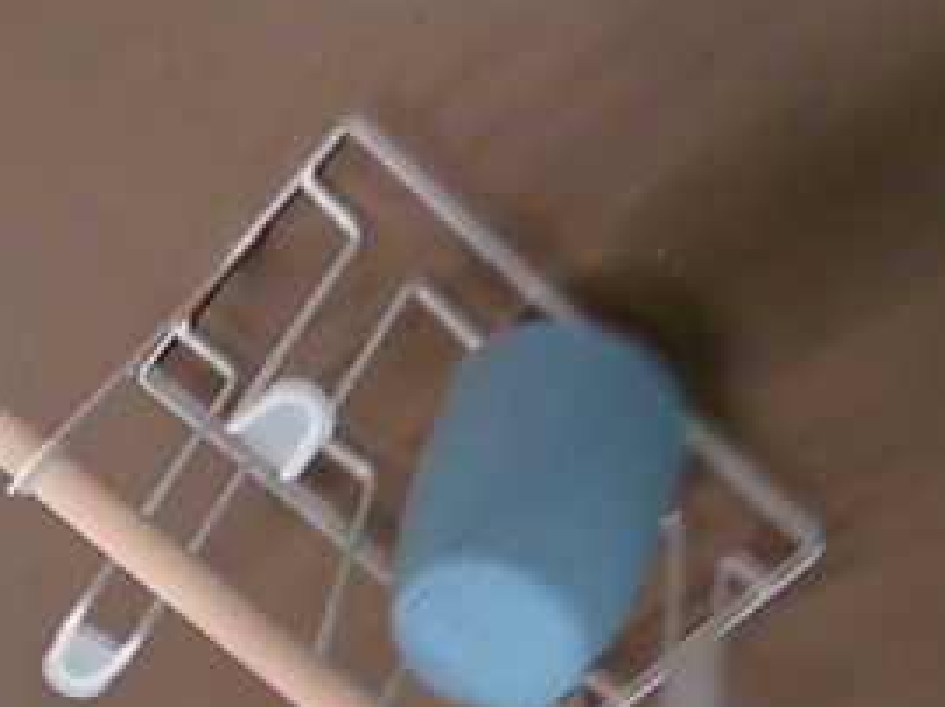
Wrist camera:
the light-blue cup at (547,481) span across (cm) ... 7.0
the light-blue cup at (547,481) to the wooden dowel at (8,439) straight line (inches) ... 5.5
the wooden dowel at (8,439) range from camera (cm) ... 32.9
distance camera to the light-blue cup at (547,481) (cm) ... 36.6
